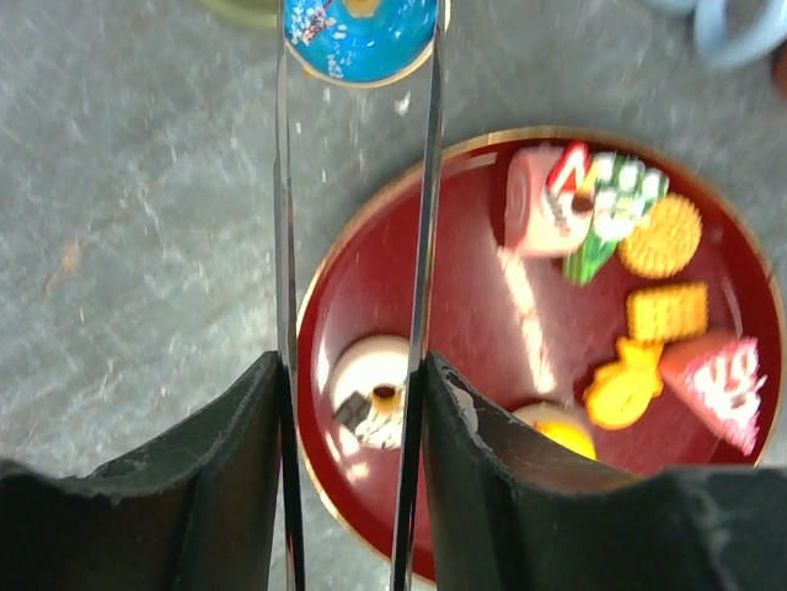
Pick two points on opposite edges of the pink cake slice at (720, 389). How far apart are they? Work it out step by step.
Physical size ≈ 4.8 cm
Opposite edges: (695, 413), (757, 354)
Size in pixels = √((757 − 695)² + (413 − 354)²) = 86 px
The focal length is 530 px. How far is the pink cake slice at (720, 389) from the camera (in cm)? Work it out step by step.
Distance = focal length × physical size / size in pixels = 530 × 4.8 / 86 = 29.6 cm
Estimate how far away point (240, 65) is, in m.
0.32
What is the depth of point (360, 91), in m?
0.32
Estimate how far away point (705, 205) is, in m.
0.31
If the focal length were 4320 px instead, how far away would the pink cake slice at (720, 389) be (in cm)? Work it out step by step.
Distance = focal length × physical size / size in pixels = 4320 × 4.8 / 86 = 241.1 cm
